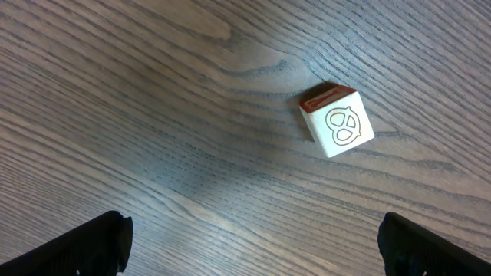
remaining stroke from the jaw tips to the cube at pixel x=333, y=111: 60 mm
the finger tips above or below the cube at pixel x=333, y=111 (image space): below
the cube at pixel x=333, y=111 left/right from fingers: 49 mm right
